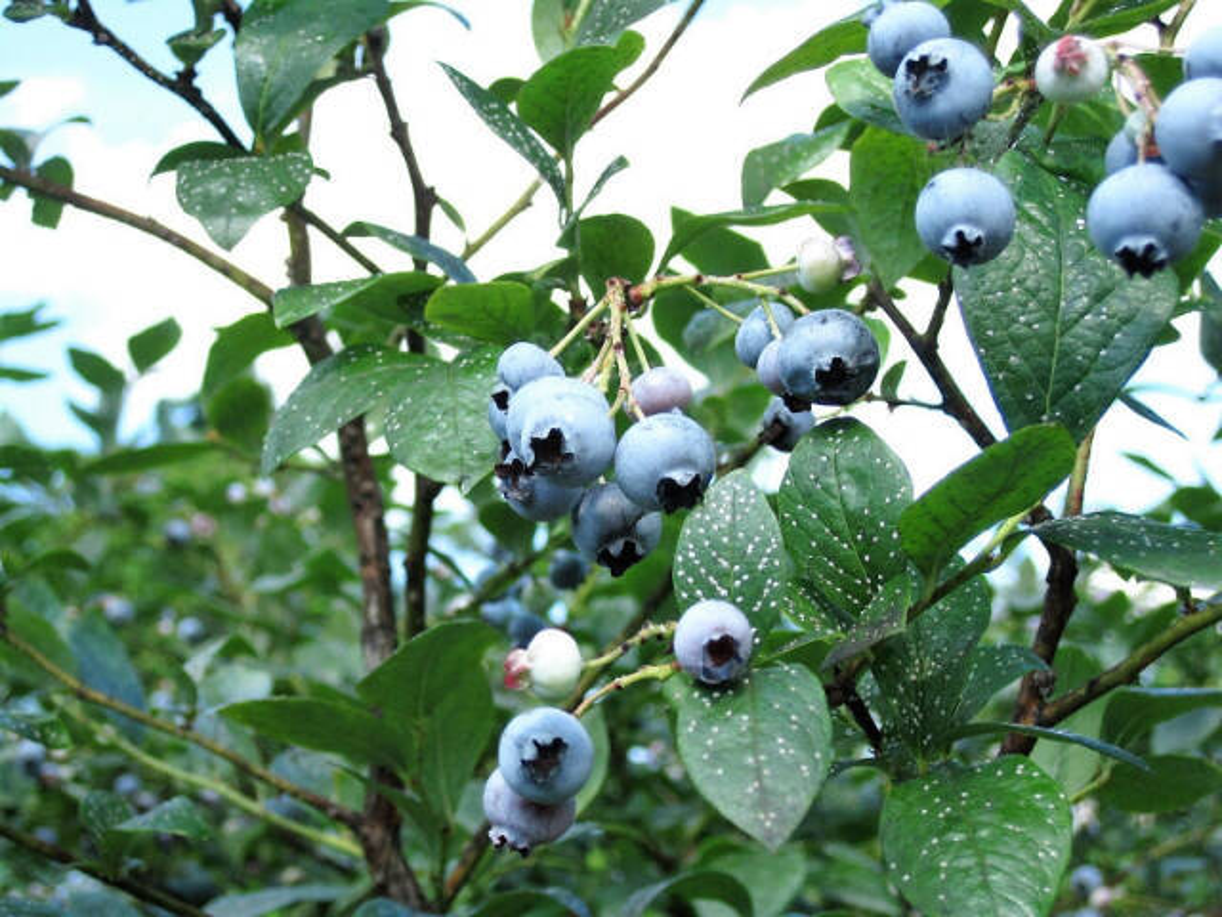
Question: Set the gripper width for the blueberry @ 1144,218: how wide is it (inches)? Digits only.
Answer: 0.6

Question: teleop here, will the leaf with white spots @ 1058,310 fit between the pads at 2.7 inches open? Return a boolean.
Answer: true

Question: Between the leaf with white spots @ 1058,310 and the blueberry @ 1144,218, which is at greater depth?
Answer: leaf with white spots

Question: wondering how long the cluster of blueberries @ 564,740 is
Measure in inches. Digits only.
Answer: 1.8

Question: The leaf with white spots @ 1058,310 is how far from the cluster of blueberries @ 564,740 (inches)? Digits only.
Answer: 3.9

